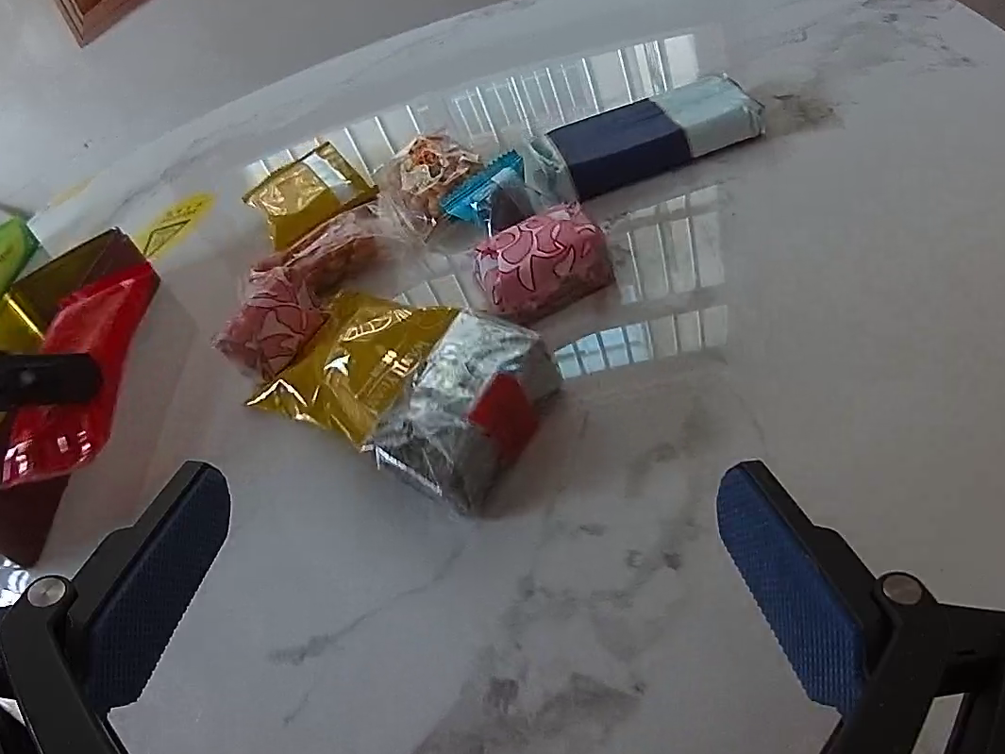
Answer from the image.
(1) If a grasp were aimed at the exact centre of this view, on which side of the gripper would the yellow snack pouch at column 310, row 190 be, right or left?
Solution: left
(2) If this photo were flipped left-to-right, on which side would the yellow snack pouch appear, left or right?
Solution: right
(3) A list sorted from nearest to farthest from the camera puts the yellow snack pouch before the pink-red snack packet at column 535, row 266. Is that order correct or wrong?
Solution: wrong
